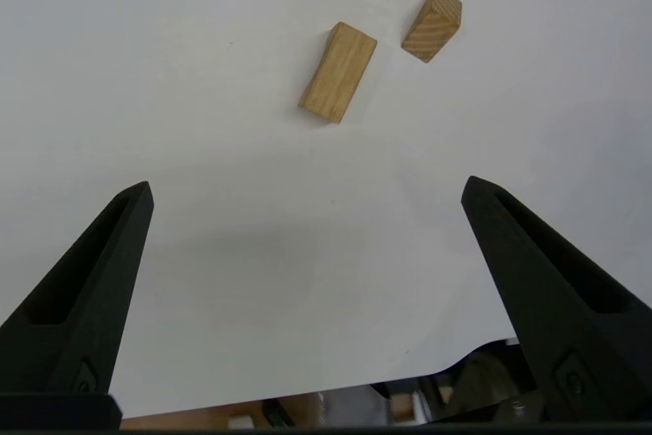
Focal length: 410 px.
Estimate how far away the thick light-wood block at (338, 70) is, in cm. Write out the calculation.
Actual size ≈ 6.0 cm
Opposite edges: (318, 114), (357, 30)
Apparent size = √((357 − 318)² + (114 − 30)²) = 93 px
Distance from the camera = focal length × actual size ÷ apparent size = 410 × 6.0 ÷ 93 = 26.5 cm
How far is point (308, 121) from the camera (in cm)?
30.8
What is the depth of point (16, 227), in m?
0.31
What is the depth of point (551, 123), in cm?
32.1
